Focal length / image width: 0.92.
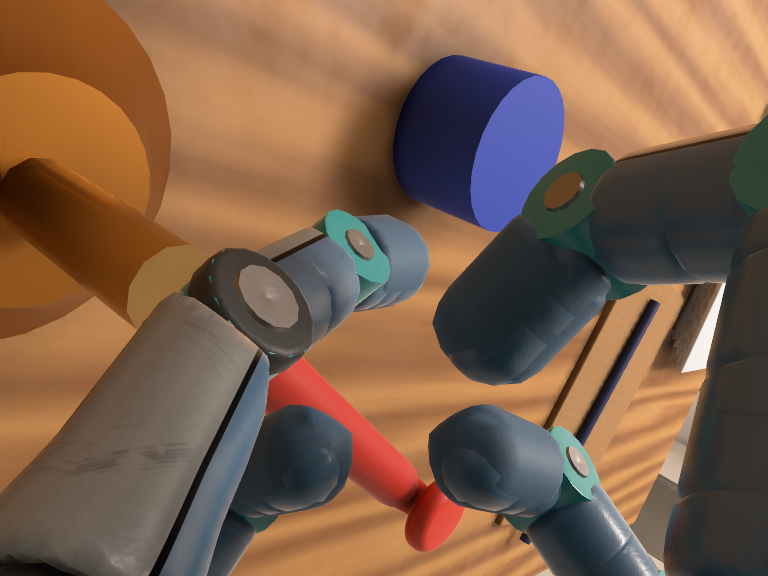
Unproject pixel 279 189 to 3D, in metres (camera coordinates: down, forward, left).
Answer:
(-0.044, 0.312, 0.046)

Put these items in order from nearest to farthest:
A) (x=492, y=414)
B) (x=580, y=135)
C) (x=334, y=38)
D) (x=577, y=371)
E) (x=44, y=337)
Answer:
(x=492, y=414) < (x=44, y=337) < (x=334, y=38) < (x=580, y=135) < (x=577, y=371)

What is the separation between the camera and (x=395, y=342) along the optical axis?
43.1 centimetres

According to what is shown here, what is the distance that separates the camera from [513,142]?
34.4 cm

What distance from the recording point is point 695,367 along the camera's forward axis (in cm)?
91.2

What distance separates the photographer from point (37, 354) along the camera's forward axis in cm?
25.7

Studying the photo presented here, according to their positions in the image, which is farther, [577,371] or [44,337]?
[577,371]

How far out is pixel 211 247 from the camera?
0.297 metres

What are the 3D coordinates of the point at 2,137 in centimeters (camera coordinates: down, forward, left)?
(-3.4, 16.2, 8.7)

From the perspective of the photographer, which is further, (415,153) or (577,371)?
(577,371)

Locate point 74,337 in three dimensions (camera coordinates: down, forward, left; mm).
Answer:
(19, 266, 116)

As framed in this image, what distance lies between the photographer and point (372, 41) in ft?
1.045

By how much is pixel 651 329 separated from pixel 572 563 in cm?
73.6

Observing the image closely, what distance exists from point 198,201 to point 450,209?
0.132m

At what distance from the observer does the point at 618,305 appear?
26.83 inches

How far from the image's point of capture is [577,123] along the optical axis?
19.37 inches

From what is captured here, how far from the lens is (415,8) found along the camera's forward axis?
0.330 metres

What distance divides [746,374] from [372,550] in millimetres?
504

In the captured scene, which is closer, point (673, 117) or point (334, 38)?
point (334, 38)

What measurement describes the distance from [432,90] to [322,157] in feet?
0.217

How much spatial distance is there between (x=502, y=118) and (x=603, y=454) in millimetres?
633

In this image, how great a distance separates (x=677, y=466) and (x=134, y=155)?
2.776 m

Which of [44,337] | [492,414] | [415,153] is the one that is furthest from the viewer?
[415,153]
